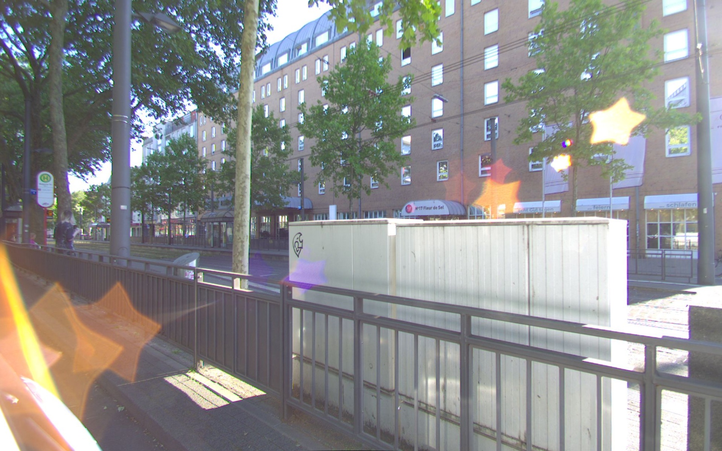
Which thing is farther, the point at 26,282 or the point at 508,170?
the point at 508,170

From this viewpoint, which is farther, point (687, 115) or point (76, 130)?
point (76, 130)

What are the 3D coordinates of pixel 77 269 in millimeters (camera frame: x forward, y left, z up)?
(7000, 5189, -818)

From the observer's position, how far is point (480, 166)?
98.9 feet

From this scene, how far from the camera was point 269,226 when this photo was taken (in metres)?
50.5

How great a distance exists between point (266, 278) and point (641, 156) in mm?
19289

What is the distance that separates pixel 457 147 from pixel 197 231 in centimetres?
5040

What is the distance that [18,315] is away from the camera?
22.5 ft

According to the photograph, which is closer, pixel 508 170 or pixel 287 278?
pixel 287 278

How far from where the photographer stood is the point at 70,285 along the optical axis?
7525 millimetres

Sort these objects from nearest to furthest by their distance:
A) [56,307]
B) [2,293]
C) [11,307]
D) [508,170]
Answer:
[56,307] < [11,307] < [2,293] < [508,170]

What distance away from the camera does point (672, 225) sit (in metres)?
21.9

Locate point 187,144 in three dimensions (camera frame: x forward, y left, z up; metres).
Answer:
(39.91, 17.92, 8.30)

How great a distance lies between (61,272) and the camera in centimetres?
813

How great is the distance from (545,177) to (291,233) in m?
22.6

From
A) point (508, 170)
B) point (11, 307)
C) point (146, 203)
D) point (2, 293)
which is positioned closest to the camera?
point (11, 307)

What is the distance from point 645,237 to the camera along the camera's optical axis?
74.3 feet

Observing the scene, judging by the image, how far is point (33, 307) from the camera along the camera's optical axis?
22.7ft

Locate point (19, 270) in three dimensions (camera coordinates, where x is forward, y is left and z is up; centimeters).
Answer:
(1331, 1192, -158)

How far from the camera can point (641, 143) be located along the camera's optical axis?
19.0 metres

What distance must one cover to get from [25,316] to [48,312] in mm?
748

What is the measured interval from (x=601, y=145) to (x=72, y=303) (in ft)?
52.7

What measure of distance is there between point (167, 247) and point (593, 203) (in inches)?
1471
